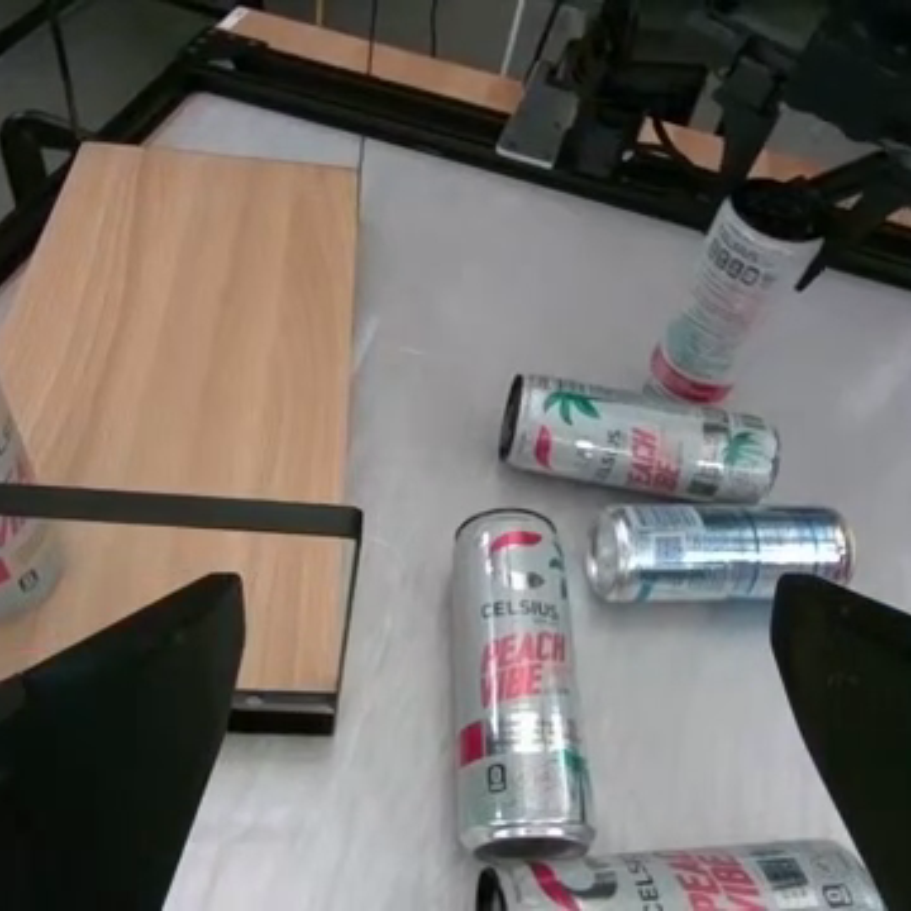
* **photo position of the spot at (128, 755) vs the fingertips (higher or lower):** lower
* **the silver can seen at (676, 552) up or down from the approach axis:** down
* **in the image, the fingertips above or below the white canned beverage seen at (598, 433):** below
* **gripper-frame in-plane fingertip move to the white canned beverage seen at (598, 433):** 86 millimeters to the right, then 88 millimeters down
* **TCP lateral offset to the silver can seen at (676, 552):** 119 millimeters to the right
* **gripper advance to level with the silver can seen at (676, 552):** 290 millimeters
